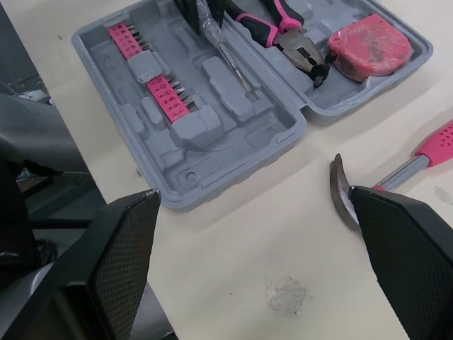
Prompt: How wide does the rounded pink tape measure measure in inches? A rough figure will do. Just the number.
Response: 2

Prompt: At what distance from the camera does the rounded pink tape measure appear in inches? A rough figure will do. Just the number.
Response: 9

